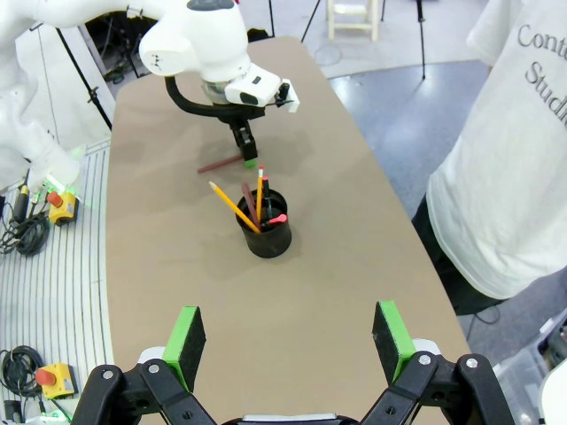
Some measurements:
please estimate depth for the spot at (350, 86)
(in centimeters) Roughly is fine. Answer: 218 centimetres.
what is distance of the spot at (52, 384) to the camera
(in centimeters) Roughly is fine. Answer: 52 centimetres.
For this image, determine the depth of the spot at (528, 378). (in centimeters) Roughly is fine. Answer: 102 centimetres.
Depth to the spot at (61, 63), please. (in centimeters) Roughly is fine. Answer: 125 centimetres.
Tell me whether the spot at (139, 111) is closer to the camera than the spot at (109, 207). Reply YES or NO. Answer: NO.
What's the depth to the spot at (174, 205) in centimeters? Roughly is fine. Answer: 64 centimetres.
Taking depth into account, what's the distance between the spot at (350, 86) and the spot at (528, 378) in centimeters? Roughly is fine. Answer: 215 centimetres.
